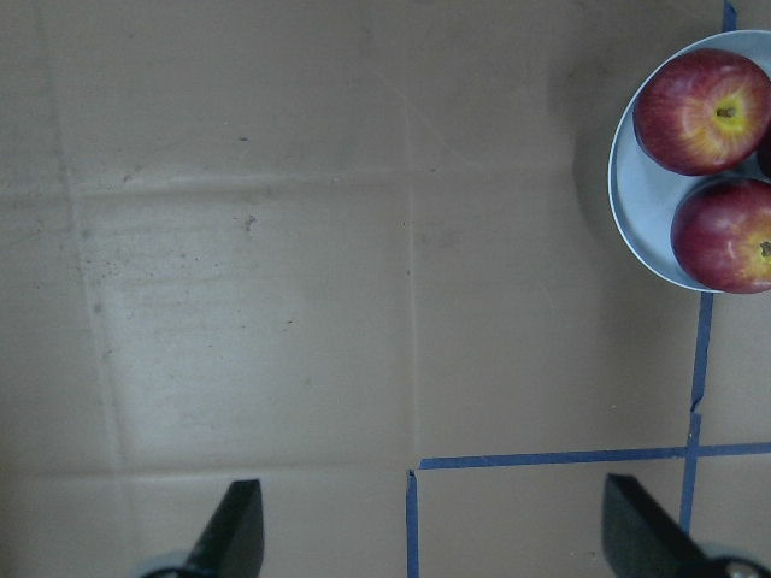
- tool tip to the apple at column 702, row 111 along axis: 191 mm.
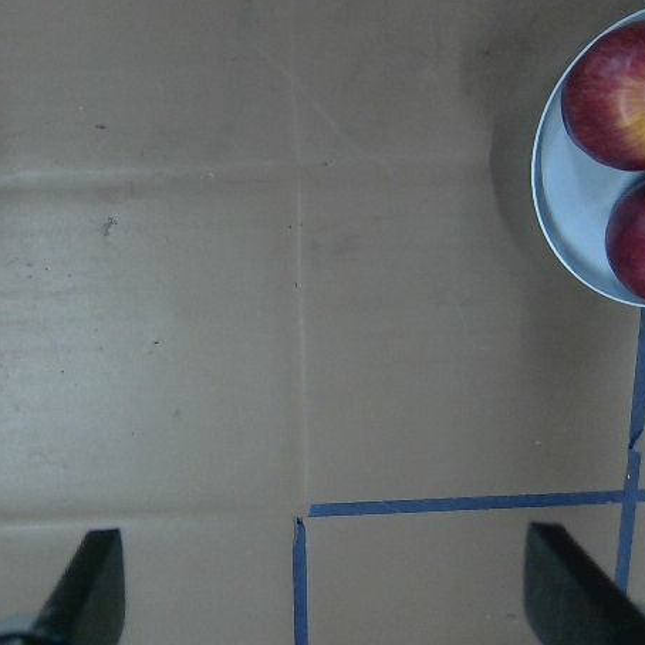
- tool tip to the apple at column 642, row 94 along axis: 191 mm.
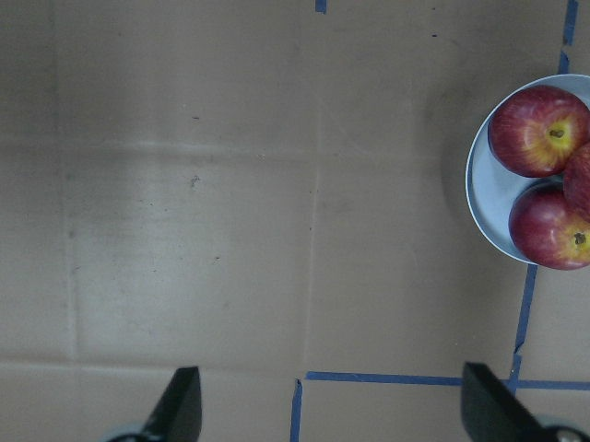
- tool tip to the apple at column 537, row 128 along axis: 198 mm.
